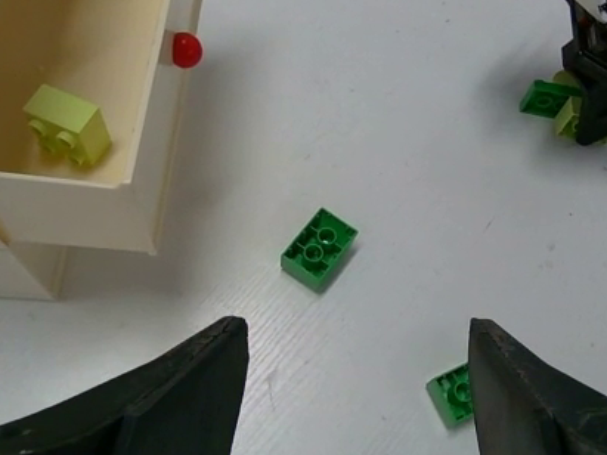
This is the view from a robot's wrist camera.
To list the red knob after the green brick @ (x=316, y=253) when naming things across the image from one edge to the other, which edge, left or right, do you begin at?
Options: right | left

right

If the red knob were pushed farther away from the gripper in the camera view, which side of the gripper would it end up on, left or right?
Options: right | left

left

